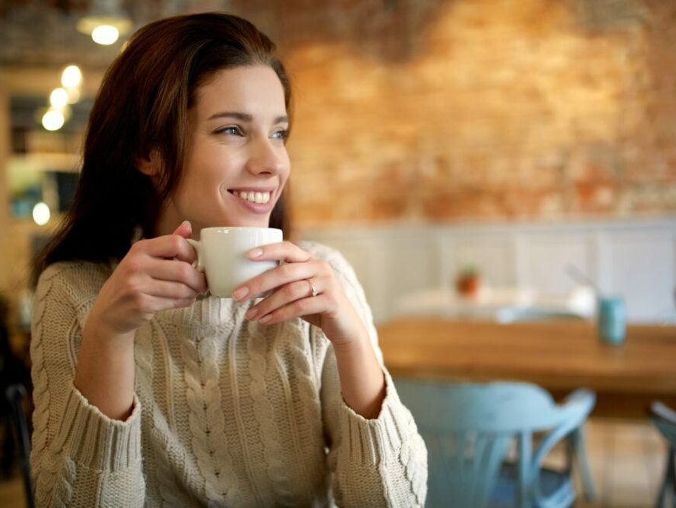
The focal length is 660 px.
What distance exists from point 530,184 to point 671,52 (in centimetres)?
123

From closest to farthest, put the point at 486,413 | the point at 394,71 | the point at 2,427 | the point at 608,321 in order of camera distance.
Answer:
the point at 486,413
the point at 608,321
the point at 2,427
the point at 394,71

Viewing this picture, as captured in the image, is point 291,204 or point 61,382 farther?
point 291,204

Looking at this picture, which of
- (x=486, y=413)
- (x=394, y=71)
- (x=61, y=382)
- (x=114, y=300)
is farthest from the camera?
(x=394, y=71)

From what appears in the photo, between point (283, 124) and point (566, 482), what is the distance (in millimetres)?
1425

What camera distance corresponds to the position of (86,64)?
15.6ft

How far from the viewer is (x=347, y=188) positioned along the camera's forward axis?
5331 mm

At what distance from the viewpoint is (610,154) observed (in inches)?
177

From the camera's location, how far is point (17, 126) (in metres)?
5.13

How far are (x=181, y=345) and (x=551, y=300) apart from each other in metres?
2.94

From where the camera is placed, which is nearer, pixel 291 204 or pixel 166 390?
pixel 166 390

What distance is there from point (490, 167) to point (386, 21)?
4.71 ft

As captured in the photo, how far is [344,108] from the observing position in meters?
5.29

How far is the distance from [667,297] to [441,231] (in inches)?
63.5

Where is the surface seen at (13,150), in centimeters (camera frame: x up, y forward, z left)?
(81, 517, 252)

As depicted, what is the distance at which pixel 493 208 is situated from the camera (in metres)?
4.86

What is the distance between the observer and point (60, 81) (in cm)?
481

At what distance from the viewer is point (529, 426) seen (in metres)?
1.59

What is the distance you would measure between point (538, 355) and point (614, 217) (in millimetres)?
2793

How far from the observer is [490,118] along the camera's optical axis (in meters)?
4.84

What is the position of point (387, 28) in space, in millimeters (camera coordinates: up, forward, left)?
(1765, 5175, -392)

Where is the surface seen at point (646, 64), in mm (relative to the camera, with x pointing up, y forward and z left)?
(1264, 4369, -2057)

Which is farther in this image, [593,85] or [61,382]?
[593,85]
